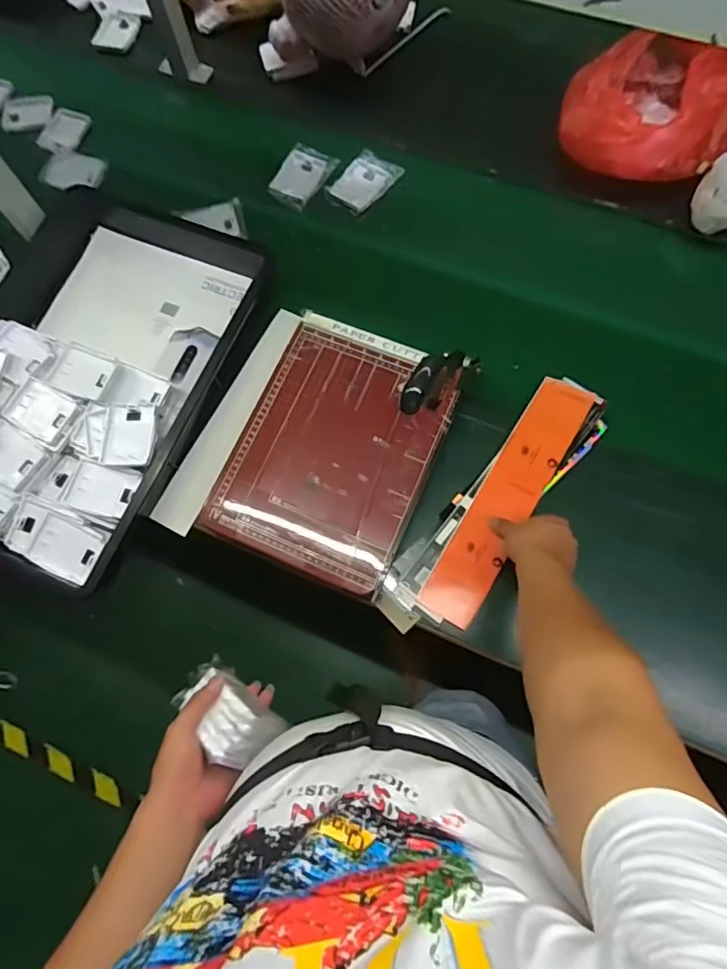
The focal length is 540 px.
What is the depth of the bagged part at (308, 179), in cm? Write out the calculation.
Edge pixels: (317, 151), (285, 203)
Actual span ~ 10.5 cm
Apparent span = sqrt((317 - 285)**2 + (203 - 151)**2) = 61 px
Distance from the camera = focal length * actual span / apparent span = 540 * 10.5 / 61 = 93.0 cm
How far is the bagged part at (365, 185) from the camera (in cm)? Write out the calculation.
Edge pixels: (384, 160), (343, 206)
Actual span ~ 10.5 cm
Apparent span = sqrt((384 - 343)**2 + (206 - 160)**2) = 62 px
Distance from the camera = focal length * actual span / apparent span = 540 * 10.5 / 62 = 91.5 cm
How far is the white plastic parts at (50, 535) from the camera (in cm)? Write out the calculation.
Edge pixels: (12, 518), (97, 561)
Actual span ~ 12.7 cm
Apparent span = sqrt((97 - 12)**2 + (561 - 518)**2) = 95 px
Distance from the camera = focal length * actual span / apparent span = 540 * 12.7 / 95 = 72.2 cm
